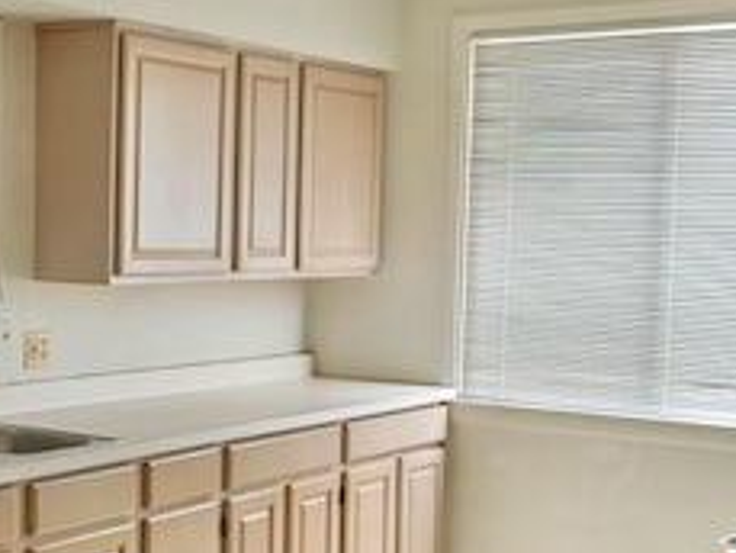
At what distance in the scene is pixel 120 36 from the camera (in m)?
3.93

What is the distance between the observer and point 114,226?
3.92 meters

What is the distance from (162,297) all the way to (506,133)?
137 centimetres

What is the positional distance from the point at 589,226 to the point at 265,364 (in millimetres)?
1232

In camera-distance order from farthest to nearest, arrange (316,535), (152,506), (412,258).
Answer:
1. (412,258)
2. (316,535)
3. (152,506)

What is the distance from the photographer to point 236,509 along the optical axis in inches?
157

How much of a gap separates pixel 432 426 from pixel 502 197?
0.84 m

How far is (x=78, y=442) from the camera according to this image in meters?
3.63

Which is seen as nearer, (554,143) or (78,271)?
(78,271)

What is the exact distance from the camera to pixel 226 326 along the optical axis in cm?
495

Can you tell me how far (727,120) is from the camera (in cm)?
472

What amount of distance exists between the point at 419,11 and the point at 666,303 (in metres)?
1.37

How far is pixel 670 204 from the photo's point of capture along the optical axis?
4803 mm

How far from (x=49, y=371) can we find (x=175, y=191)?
2.17 ft

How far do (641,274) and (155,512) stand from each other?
198cm

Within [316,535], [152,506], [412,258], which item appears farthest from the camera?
[412,258]

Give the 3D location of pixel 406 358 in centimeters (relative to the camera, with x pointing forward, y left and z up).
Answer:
(522, -13, -30)

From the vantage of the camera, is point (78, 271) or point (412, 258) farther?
point (412, 258)

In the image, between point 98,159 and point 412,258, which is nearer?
point 98,159

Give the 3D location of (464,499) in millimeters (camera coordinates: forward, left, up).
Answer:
(5114, -337, -804)

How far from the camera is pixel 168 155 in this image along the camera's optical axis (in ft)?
13.5

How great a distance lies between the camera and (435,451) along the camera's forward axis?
16.5 ft

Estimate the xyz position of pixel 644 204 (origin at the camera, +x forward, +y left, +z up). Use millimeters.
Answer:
(4847, -892, 232)
